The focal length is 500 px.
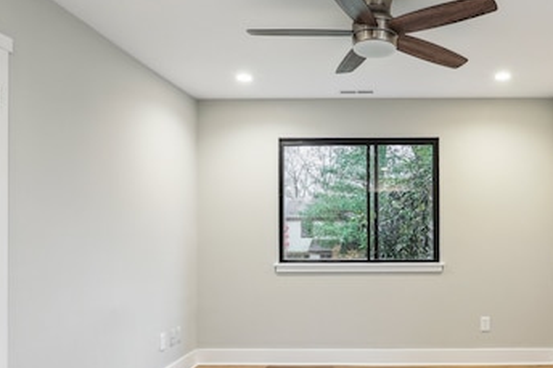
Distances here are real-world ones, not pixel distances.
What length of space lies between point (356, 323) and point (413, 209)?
116cm

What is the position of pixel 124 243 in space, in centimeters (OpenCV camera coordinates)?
(-97, 41, 349)

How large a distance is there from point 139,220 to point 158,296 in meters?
0.63

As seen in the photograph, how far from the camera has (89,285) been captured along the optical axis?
121 inches

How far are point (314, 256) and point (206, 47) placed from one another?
79.3 inches

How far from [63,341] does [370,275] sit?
247 cm

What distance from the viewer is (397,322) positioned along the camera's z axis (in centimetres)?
422

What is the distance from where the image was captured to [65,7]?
3.03 meters

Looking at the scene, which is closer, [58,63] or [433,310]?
[58,63]

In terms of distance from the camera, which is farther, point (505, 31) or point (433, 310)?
point (433, 310)

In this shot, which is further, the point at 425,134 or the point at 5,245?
the point at 425,134

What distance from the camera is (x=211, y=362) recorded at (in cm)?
451

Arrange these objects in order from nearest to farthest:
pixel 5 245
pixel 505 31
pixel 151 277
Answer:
pixel 5 245 → pixel 505 31 → pixel 151 277

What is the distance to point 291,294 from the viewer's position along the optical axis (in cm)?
444

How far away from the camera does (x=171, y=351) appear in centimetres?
408

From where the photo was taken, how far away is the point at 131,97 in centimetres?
368

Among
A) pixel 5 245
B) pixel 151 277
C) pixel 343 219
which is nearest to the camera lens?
pixel 5 245

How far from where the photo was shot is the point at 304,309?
4409 millimetres

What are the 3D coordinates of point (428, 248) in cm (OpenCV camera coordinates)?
(138, 58, 430)

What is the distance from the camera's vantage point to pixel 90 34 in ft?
10.7

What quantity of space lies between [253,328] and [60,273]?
6.75 feet

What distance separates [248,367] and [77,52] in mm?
2772

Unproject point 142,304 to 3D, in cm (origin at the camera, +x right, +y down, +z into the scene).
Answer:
(-93, 87, 367)
